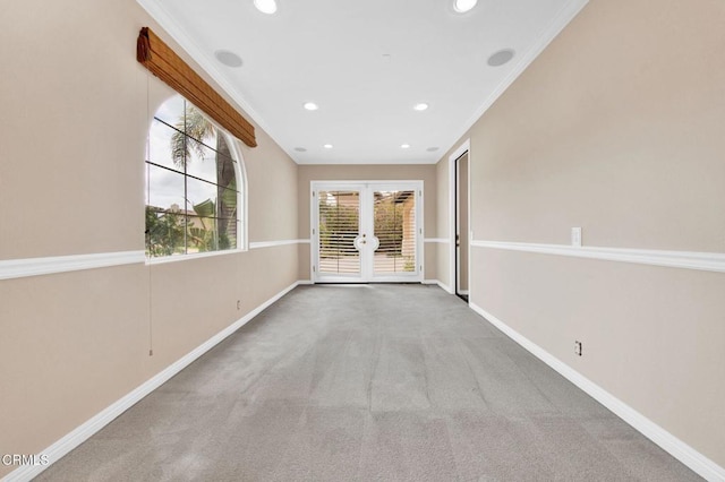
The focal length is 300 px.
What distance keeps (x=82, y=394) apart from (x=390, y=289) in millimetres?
4440

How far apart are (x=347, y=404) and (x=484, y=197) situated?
2.72 m

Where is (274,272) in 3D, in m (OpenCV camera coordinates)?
(-1.31, 0.46, 4.51)

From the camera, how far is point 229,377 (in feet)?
6.79

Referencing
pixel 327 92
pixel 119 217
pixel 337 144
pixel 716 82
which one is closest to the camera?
pixel 716 82

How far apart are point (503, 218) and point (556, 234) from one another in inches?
35.0

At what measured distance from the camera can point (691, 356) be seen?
4.17 ft

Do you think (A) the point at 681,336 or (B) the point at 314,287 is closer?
(A) the point at 681,336

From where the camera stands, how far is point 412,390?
74.2 inches

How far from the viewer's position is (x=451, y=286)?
16.6ft

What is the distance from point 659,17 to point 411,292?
4234 millimetres

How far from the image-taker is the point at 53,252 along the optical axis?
1.32 metres

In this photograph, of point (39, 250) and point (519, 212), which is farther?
point (519, 212)

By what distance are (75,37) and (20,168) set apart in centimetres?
71

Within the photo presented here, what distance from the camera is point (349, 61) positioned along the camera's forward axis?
2.50 metres

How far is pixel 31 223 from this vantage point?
4.06 feet

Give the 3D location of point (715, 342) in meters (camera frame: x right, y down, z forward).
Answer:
(1.39, 0.40, 1.19)

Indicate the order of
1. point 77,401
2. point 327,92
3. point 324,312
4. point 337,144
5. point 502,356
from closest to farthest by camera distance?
point 77,401 → point 502,356 → point 327,92 → point 324,312 → point 337,144

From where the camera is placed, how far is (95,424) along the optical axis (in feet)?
4.91

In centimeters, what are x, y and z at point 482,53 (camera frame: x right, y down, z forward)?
(95, -150, 241)

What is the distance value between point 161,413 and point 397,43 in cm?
285

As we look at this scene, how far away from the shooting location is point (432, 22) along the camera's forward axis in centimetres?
205

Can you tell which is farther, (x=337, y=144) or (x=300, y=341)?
(x=337, y=144)
